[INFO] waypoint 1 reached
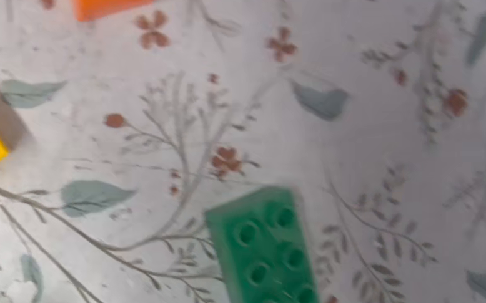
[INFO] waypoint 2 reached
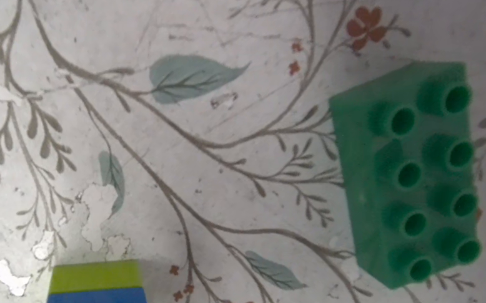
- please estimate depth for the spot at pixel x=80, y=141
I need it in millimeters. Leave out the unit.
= 135
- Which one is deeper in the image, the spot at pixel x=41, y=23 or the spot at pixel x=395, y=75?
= spot at pixel x=395, y=75
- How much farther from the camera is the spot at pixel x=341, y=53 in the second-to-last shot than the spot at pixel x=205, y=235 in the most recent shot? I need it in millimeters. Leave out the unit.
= 54
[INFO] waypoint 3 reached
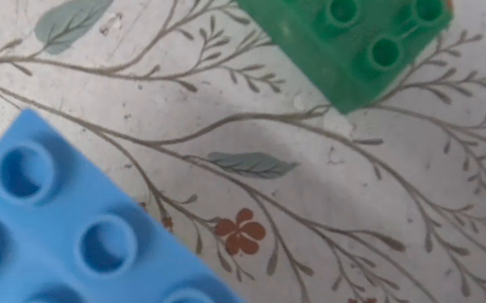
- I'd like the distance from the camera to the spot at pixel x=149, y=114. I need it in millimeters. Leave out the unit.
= 145
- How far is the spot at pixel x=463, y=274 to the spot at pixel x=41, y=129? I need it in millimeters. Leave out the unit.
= 148
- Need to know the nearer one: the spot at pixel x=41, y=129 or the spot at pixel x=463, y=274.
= spot at pixel x=41, y=129
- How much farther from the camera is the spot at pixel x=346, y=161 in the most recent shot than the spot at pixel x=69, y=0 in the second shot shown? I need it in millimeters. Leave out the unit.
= 30
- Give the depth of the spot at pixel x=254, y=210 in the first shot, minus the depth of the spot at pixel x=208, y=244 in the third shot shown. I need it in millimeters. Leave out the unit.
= 29
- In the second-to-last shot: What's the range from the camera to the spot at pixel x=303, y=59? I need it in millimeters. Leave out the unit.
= 157
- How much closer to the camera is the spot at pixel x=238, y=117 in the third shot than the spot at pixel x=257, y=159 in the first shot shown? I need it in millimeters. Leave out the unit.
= 43
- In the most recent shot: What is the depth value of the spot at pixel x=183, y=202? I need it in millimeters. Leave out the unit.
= 143
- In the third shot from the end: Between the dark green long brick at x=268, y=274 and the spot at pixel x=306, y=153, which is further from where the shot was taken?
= spot at pixel x=306, y=153
